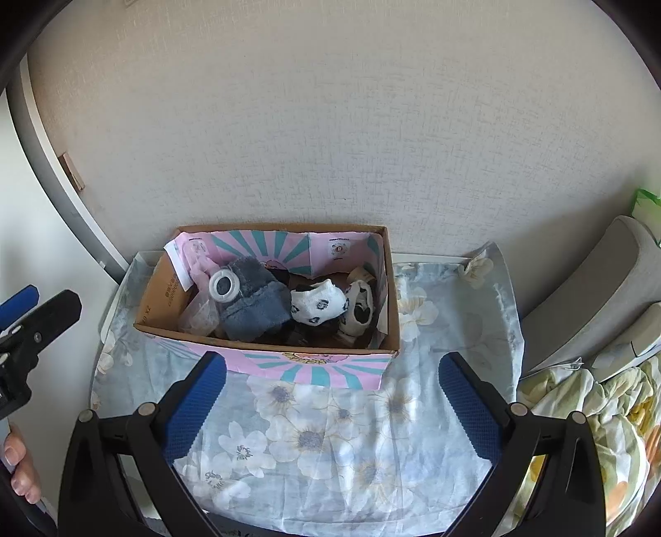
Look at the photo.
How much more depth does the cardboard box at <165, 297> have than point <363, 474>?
~2.7 in
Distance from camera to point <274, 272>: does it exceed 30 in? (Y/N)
N
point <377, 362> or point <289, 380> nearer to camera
point <377, 362>
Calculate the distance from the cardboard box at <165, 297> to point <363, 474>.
~14.1 in
